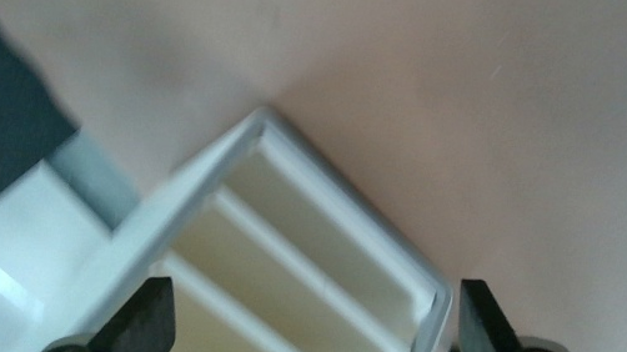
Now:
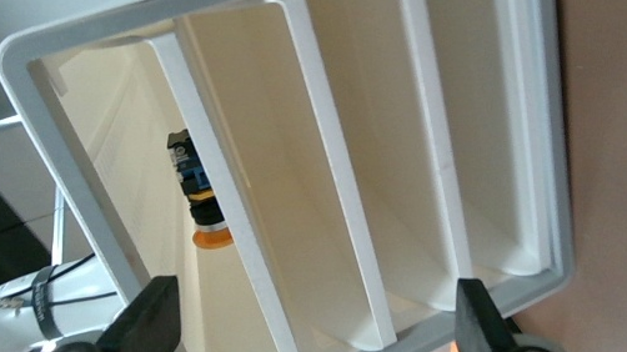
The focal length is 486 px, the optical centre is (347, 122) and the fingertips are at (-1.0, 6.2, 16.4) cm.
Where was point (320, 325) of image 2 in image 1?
out of view
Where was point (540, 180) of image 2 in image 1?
[386, 248]
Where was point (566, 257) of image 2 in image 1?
[440, 280]
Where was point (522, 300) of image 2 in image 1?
[436, 329]
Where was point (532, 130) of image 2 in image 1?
[359, 224]
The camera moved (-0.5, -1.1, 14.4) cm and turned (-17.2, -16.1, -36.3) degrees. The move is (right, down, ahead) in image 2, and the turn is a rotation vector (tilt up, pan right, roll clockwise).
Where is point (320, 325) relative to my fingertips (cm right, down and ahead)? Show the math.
Match in image 1: out of view, so can't triangulate
Estimated depth ≈ 34.4 cm
Right of the camera = (x - centre x) × depth / focal length = (320 - 347) × 34.4 / 486 = -1.9 cm
Down from the camera = (y - centre y) × depth / focal length = (325 - 122) × 34.4 / 486 = 14.4 cm
From the fingertips = (right, down, depth) - fingertips = (-1.9, 14.4, 34.4) - (-1.0, 6.2, 16.4) = (-0.9, 8.2, 18.0) cm
If I closed now, would that point be between the fingertips? no
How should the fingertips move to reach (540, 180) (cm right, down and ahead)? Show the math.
Match in image 1: (386, 248)
Lens distortion: small
Corrected for the turn = (386, 248) rotated by (17.2, 16.1, 36.3) degrees = (478, 151)
Parallax in x = 478 - 540 = -62 px
Pixels from centre = 478 - 347 = 131 px
Depth = (focal length × move right - pixels from centre × move ahead) / parallax = (486 × (-0.5) - 131 × 14.4) / (-62) = (-243 - 1886.4) / (-62) = -2129.4 / (-62) = 34.3 cm
Right of the camera = (x - centre x) × depth / focal length = (540 - 347) × 34.3 / 486 = 13.6 cm
Down from the camera = (y - centre y) × depth / focal length = (180 - 122) × 34.3 / 486 = 4.1 cm
From the fingertips = (right, down, depth) - fingertips = (13.6, 4.1, 34.3) - (-1.0, 6.2, 16.4) = (14.6, -2.1, 17.9) cm
If I closed now, would that point be between the fingertips? no
